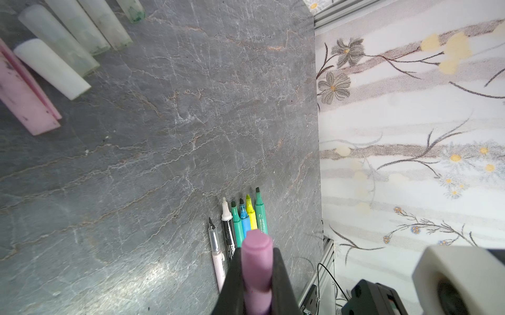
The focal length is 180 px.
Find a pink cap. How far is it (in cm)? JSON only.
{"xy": [256, 250], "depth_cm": 6.3}
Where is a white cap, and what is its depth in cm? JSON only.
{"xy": [227, 217], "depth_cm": 22.3}
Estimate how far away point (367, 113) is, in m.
0.553
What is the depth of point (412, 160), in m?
0.503
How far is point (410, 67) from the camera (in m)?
0.483
